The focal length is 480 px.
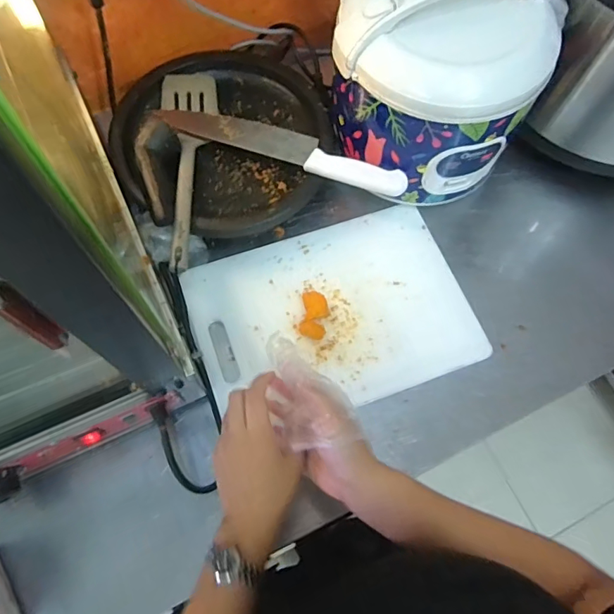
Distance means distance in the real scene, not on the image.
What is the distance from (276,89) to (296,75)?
0.120 feet

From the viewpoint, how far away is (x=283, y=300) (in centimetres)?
63.3

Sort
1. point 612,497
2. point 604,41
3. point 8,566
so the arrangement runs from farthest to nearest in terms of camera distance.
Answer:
point 612,497 > point 604,41 > point 8,566

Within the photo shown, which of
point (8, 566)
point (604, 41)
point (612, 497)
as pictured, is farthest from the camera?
point (612, 497)

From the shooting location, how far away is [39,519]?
0.534m

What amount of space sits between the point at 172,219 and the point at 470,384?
420 mm

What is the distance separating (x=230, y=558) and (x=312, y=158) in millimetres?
466

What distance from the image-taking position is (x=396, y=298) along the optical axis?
0.640 metres

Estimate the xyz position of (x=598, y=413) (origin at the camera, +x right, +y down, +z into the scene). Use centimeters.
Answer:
(85.6, 31.3, 141.0)

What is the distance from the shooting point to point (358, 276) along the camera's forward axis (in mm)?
653

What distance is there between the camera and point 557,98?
26.06 inches

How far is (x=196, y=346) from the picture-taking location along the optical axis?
24.04 inches

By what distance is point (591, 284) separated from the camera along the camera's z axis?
2.231ft

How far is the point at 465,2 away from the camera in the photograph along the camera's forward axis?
1.715 feet

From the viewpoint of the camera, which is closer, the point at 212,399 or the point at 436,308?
the point at 212,399

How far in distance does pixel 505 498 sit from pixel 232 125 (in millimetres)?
1328

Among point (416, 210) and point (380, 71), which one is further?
point (416, 210)

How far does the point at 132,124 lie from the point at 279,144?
0.667 ft

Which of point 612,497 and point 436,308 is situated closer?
point 436,308

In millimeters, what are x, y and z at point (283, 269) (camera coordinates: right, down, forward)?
(-32, -51, 649)

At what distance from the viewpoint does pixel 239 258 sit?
65.2 centimetres

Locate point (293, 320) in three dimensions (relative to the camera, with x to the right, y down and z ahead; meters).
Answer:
(-0.018, 0.018, 0.625)

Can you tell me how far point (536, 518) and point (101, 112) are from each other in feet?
4.912
